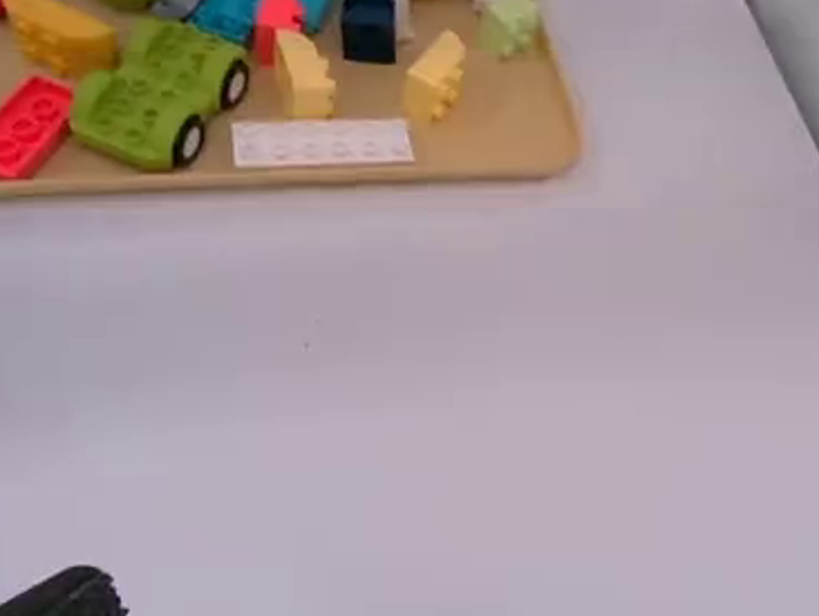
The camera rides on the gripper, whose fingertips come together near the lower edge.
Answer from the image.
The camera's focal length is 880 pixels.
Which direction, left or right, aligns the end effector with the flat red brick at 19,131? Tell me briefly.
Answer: Going by the photo, left.
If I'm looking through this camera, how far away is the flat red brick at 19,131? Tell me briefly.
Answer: Approximately 43.6 cm.
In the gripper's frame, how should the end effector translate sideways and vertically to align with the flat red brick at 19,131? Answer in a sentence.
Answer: The gripper should go 26.2 cm to the left and 4.6 cm down.
